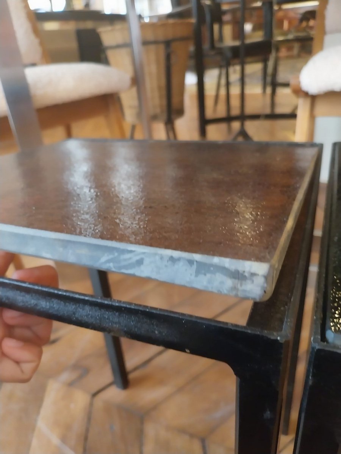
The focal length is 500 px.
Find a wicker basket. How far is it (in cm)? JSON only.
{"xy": [152, 65], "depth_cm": 192.1}
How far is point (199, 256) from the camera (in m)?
0.564
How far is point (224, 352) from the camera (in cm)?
56.3
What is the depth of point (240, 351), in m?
0.554
